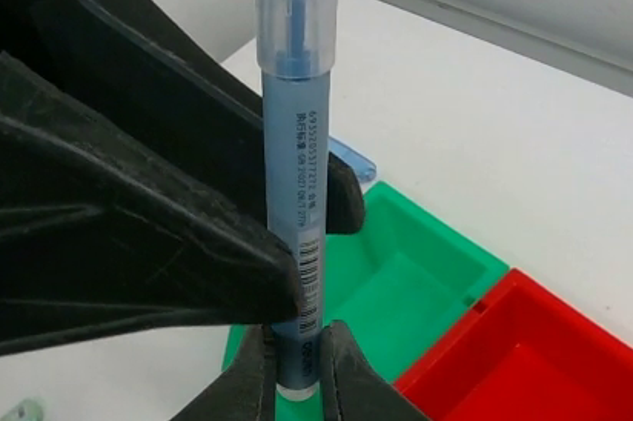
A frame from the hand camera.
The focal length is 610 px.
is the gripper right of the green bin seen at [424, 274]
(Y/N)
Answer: N
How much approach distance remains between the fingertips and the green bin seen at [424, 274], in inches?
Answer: Something like 8.4 inches.
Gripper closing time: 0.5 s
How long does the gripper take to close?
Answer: The gripper takes 0.5 s to close.
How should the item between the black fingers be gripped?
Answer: Firmly but without crushing it.
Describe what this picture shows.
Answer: A black gripper holds a blue pen upright above a white surface with a green bin and a red bin side by side.
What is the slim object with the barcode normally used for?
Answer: It is normally used for writing or drawing on paper.
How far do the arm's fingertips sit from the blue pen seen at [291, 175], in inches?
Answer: That's about 2.2 inches.
